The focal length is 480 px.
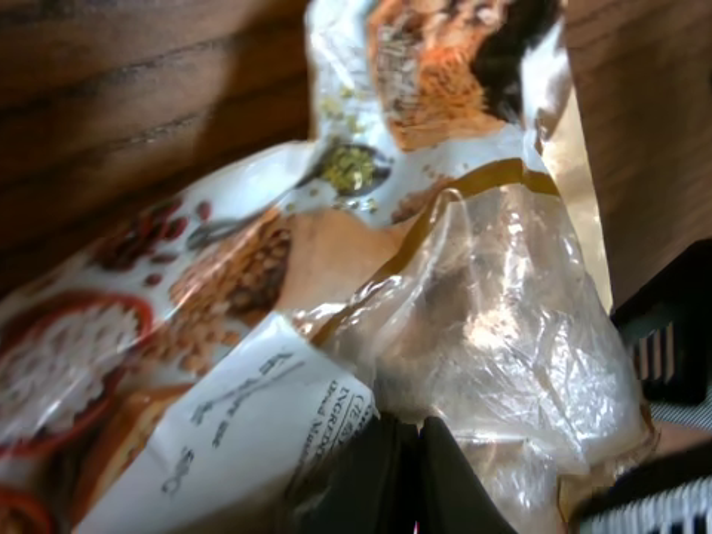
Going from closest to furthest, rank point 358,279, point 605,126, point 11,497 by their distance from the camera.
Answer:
point 11,497
point 358,279
point 605,126

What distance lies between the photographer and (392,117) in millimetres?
93

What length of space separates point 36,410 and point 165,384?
16 mm

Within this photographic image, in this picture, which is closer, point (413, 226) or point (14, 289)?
point (14, 289)

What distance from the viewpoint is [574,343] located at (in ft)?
0.34

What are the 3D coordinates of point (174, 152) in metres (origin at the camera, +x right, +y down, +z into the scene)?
(-0.027, -0.017, 0.074)

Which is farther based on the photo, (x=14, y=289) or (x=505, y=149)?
(x=505, y=149)

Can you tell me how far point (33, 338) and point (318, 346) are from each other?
0.04 metres

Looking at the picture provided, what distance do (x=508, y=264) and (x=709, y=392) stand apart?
105 mm

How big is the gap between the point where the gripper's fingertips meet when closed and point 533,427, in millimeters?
32

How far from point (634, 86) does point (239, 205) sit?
0.414 ft

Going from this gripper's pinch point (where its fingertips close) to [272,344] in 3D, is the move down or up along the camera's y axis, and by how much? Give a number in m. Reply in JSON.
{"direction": "up", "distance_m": 0.022}

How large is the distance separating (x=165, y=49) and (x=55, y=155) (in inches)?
0.79

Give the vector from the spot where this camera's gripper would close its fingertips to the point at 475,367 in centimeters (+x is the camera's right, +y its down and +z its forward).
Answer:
(1.6, -1.3, 0.2)

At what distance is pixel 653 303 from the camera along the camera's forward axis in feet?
0.48

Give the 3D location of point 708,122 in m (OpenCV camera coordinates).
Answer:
(0.138, -0.057, 0.174)

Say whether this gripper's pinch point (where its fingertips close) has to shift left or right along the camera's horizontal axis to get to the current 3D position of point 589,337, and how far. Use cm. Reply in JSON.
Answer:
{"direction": "right", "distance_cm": 4.4}

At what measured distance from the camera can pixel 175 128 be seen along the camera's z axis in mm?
73

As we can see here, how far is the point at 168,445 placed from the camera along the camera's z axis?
72 millimetres

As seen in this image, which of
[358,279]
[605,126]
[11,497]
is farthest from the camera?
[605,126]

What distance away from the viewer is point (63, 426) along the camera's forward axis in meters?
0.07

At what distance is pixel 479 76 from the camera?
10.2 centimetres

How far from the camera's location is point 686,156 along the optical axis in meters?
0.17

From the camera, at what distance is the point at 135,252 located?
7.3cm

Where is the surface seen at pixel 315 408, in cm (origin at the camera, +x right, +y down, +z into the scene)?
(-0.7, 2.4, 8.1)

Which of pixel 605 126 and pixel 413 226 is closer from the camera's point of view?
pixel 413 226

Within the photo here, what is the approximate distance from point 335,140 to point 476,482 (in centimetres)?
6.1
